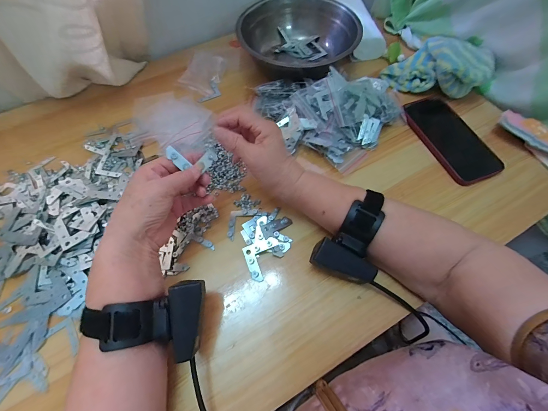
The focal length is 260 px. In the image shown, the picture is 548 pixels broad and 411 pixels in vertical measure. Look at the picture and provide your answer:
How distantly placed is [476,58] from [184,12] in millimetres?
530

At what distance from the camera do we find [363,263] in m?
0.289

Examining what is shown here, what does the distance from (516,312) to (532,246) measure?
0.430m

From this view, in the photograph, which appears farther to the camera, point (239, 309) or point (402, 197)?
point (402, 197)

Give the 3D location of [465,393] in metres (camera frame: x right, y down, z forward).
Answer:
(0.125, 0.123, 0.169)

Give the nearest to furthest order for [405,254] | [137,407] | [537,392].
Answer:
[537,392] → [137,407] → [405,254]

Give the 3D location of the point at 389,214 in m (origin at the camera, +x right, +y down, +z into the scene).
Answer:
(0.124, 0.010, 0.278)

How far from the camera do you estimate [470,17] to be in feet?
1.451

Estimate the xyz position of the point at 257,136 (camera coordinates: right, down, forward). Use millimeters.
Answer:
(-19, -79, 296)

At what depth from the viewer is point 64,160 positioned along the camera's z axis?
41.1 cm

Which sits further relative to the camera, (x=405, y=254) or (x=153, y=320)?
(x=405, y=254)

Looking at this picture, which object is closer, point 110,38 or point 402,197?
point 402,197

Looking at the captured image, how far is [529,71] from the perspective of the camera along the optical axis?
405 mm

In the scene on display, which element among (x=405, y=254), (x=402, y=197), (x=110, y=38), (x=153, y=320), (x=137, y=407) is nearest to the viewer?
(x=137, y=407)

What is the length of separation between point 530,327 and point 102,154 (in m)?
0.539

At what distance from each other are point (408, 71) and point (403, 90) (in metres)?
0.031

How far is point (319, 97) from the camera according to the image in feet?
1.294

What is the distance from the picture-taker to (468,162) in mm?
451

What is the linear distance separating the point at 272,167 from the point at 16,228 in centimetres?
36.4

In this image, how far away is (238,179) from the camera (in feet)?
1.267

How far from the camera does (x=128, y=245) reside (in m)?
0.234

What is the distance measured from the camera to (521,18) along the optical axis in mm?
395

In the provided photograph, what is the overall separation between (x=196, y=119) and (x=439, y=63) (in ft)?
1.350
